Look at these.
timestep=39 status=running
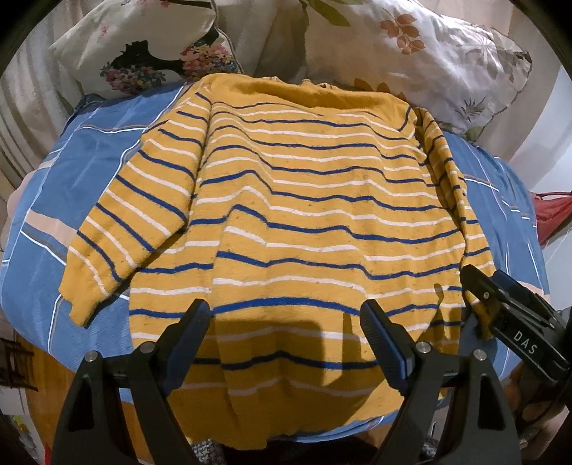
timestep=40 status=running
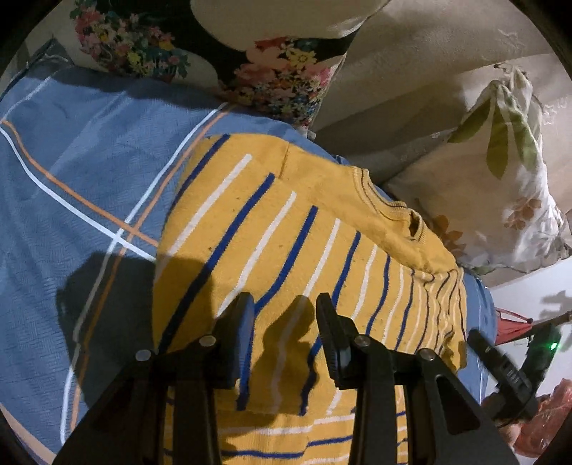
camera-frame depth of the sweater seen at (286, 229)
Around 13.5 cm.
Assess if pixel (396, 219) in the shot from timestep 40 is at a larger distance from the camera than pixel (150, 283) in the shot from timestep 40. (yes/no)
yes
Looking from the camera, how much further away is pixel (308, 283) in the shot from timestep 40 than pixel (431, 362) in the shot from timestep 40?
By about 7.4 cm.
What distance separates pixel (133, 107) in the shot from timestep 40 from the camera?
It's 12.4 cm away.
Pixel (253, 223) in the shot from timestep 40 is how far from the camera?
I'd say 12.6 cm.
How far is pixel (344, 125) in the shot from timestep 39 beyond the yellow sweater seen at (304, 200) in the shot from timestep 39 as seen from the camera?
That's about 4.7 cm.
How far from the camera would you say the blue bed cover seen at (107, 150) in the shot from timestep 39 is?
The depth is 23.7 cm.
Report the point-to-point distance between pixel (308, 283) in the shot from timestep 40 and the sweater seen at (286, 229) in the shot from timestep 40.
Somewhere around 3.6 cm.
